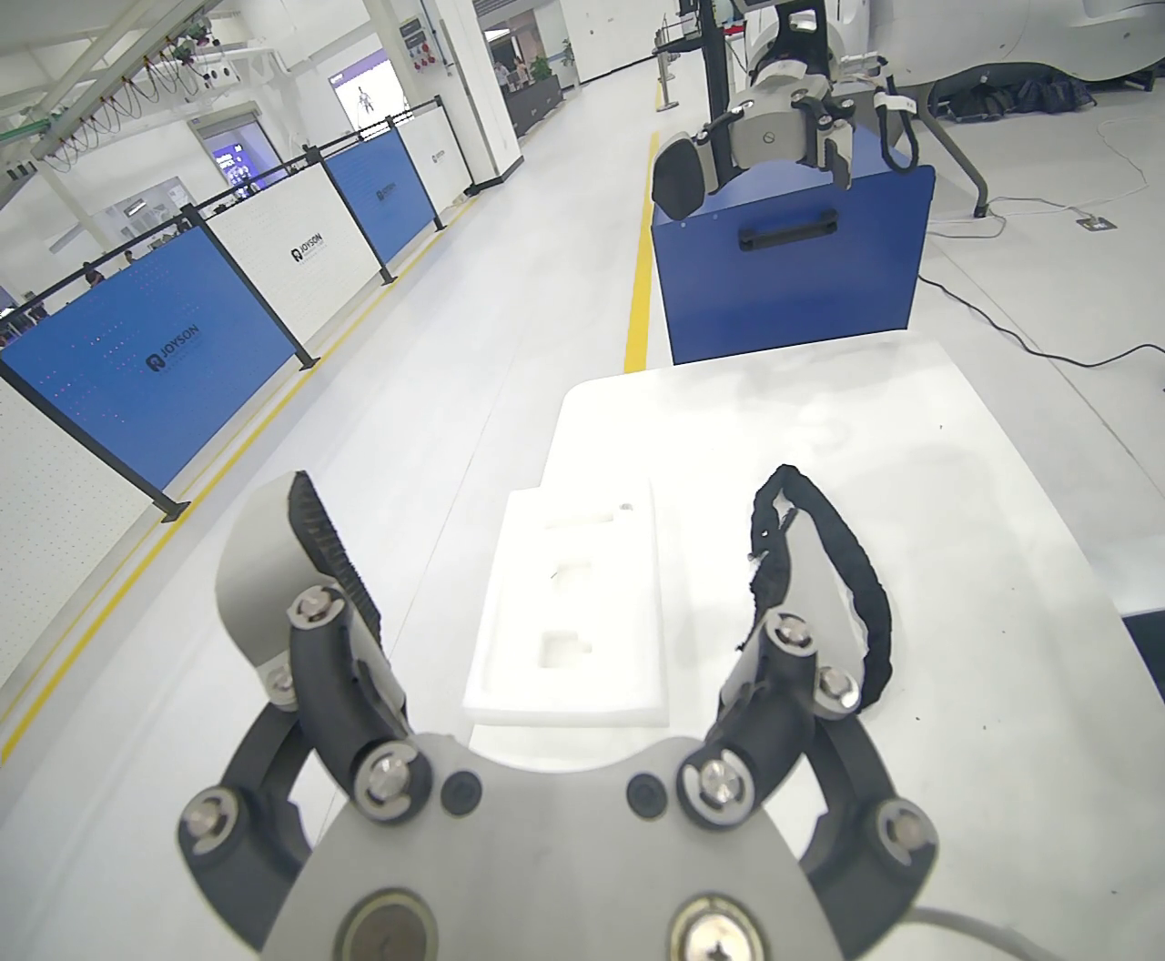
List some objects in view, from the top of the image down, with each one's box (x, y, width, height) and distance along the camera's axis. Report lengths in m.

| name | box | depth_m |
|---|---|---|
| wall-mounted screen | [329, 49, 79, 80] | 5.088 |
| white barrier panel | [399, 106, 72, 107] | 4.640 |
| wall-mounted screen | [199, 113, 87, 75] | 5.019 |
| blue barrier panel | [325, 129, 111, 135] | 3.994 |
| blue box | [653, 129, 282, 235] | 0.681 |
| white barrier panel | [208, 166, 172, 177] | 3.248 |
| blue barrier panel | [3, 229, 290, 260] | 2.495 |
| white foam tray | [463, 479, 205, 248] | 0.464 |

